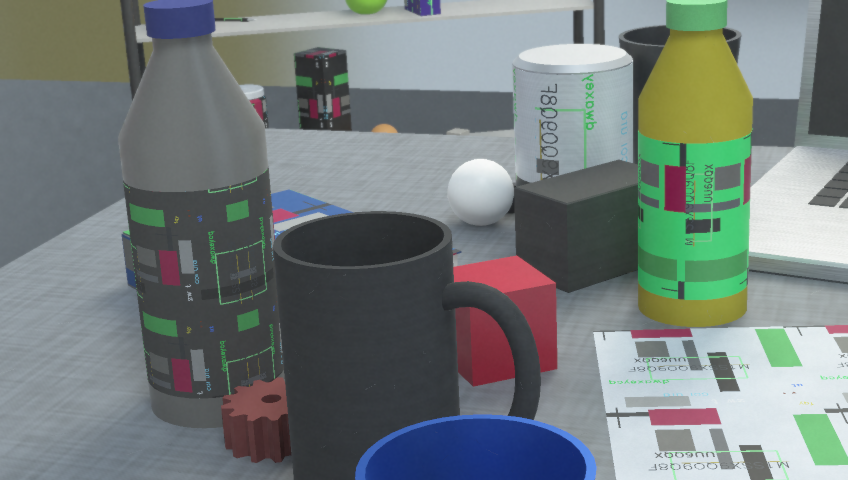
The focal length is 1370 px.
(1) Distance, point (x=627, y=157) to point (x=563, y=128)? [mm] Format: JSON
Solution: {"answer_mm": 50}
(2) What distance separates point (x=627, y=157) from the camera? [mm] Format: JSON
Solution: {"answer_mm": 849}
(3) What distance is there between the block at (x=580, y=224) and point (x=784, y=111)? [mm] Format: JSON
Solution: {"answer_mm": 4352}
(4) Estimate the camera's range to the block at (x=580, y=224). [mm] Format: JSON
Solution: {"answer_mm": 759}
(5) Depth estimate for point (x=119, y=410), please. [mm] Format: JSON
Solution: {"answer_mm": 651}
